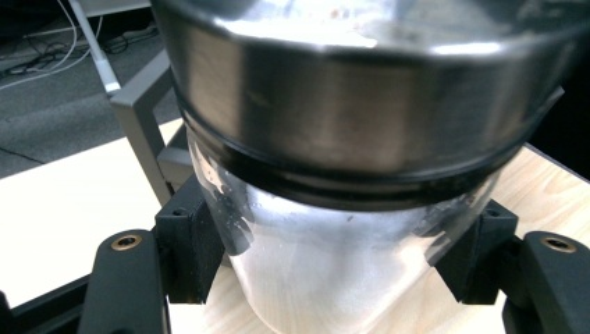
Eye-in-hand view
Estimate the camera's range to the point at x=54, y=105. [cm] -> Looks like 140.6 centimeters.
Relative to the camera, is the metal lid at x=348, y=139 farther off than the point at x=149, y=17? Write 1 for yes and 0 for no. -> 0
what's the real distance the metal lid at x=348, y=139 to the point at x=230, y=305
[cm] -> Around 27.0 centimeters, point to point.
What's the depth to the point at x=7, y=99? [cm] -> About 142.1 centimeters.
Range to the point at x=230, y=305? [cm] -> Roughly 26.9 centimeters.
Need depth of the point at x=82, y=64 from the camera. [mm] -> Close to 1664 millimeters.
